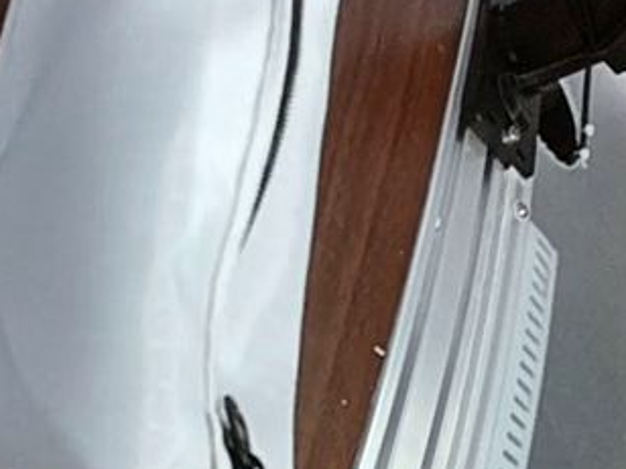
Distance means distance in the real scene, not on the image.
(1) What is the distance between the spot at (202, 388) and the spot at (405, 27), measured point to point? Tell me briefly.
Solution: Straight line: 13.4 inches.
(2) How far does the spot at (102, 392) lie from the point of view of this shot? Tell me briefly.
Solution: The depth is 3.3 inches.
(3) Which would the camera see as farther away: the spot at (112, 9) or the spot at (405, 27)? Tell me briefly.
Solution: I'd go with the spot at (405, 27).
